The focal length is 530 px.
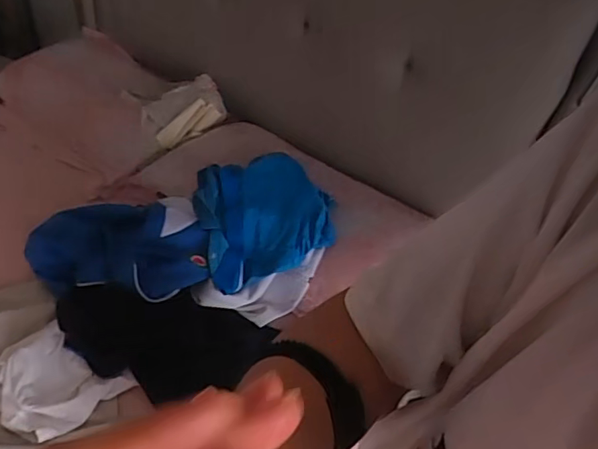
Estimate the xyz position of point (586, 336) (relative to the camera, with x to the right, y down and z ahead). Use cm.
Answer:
(11.2, 4.3, 20.6)

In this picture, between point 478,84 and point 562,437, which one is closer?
point 562,437

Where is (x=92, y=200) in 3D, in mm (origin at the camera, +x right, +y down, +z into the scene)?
(-514, -59, 1327)

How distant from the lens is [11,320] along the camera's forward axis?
102.4cm

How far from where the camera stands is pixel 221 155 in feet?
4.352

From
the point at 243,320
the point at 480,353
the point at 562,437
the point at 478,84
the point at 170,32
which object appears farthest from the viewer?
the point at 170,32

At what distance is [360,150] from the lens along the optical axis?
134.1 cm

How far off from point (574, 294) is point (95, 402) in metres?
0.894

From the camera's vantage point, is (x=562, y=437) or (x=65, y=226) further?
(x=65, y=226)

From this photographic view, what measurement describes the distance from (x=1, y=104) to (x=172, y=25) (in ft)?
1.737

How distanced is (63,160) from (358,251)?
81.5cm

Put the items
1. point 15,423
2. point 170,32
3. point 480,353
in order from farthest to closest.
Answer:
point 170,32 > point 15,423 > point 480,353

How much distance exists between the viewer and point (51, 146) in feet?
4.619

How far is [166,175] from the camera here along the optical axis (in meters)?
1.326

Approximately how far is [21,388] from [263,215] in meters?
0.544

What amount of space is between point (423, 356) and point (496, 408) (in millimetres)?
55

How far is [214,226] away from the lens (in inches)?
43.68

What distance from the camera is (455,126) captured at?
1.310 metres

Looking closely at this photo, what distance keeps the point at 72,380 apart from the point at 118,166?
2.029 ft

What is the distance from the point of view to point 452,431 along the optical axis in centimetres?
26.7

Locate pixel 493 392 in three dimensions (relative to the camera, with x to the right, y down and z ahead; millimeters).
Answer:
(89, 77, 243)

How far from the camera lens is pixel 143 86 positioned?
4.961 feet

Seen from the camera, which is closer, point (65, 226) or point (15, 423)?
point (15, 423)
